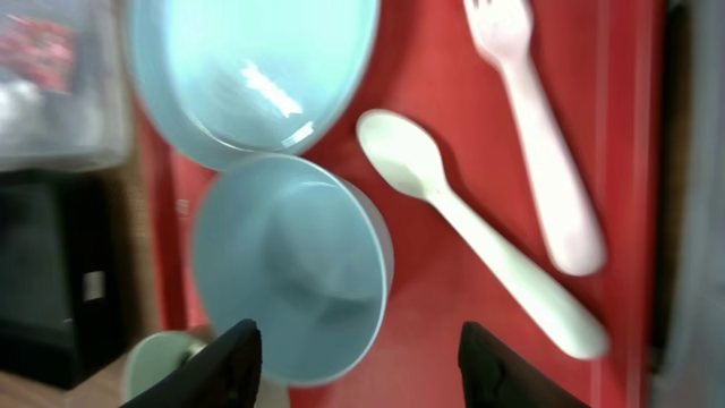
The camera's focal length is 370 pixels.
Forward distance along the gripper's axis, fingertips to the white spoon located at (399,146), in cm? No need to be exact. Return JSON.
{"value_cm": 11}
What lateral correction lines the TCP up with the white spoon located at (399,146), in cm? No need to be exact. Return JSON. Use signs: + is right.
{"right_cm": 2}
